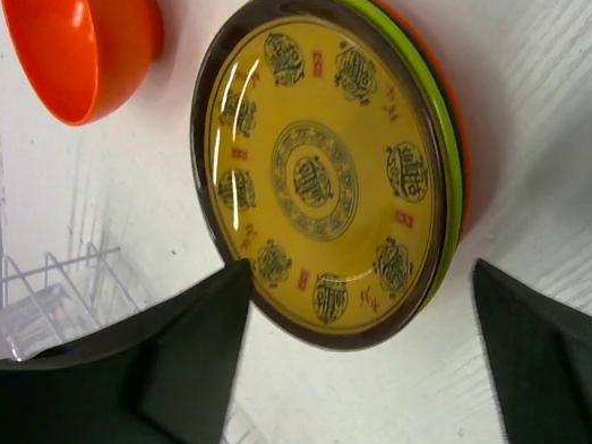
| bowl pixel | <71, 20> |
